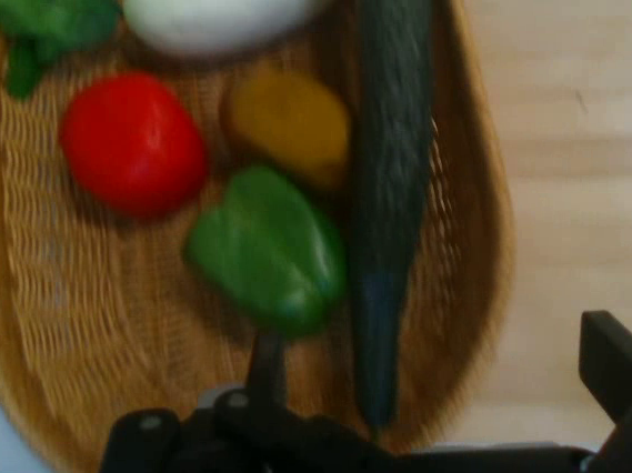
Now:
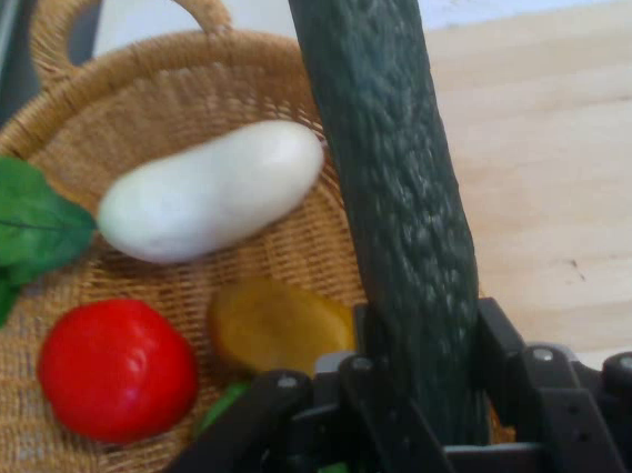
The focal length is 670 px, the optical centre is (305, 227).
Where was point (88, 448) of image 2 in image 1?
[100, 223]
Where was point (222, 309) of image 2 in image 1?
[236, 95]
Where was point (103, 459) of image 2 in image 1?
[113, 233]
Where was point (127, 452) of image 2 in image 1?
[135, 231]
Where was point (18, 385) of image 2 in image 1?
[38, 157]
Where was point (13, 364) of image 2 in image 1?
[35, 137]
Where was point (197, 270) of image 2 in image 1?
[214, 75]
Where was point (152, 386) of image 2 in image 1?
[164, 158]
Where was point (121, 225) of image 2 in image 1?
[146, 8]
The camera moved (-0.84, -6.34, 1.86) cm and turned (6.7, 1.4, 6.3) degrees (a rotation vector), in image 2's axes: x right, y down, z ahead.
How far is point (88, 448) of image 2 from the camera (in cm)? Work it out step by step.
In image 1: (100, 223)
Lens distortion: small
Corrected for the turn = (100, 223) rotated by (-6.7, -1.4, -6.3) degrees = (85, 326)
Disparity in y = 326 - 448 = -122 px
Pixels from centre = 326 - 227 = 99 px
Depth = (focal length * move down - pixels from centre * move ahead) / disparity = (670 * (-6.34) - 99 * 1.86) / (-122) = (-4247.8 - 184.14) / (-122) = -4431.94 / (-122) = 36.3 cm
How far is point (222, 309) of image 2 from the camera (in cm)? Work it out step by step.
In image 1: (236, 95)
Lens distortion: small
Corrected for the turn = (236, 95) rotated by (-6.7, -1.4, -6.3) degrees = (211, 184)
Disparity in y = 184 - 309 = -125 px
Pixels from centre = 184 - 227 = -43 px
Depth = (focal length * move down - pixels from centre * move ahead) / disparity = (670 * (-6.34) - (-43) * 1.86) / (-125) = (-4247.8 - (-79.98)) / (-125) = -4167.82 / (-125) = 33.3 cm
